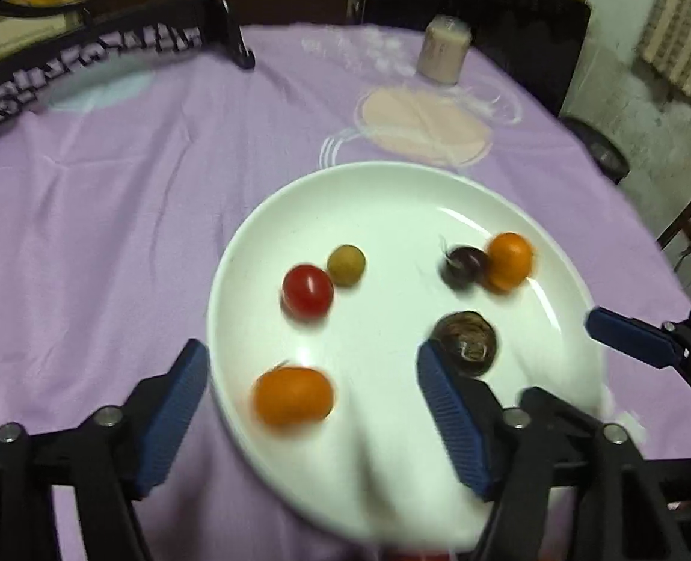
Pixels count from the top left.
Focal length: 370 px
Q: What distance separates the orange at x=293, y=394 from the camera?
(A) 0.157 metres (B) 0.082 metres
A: A
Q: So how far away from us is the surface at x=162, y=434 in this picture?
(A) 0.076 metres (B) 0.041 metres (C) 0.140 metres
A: A
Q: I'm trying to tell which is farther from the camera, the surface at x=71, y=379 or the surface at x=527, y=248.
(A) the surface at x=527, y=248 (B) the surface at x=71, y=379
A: A
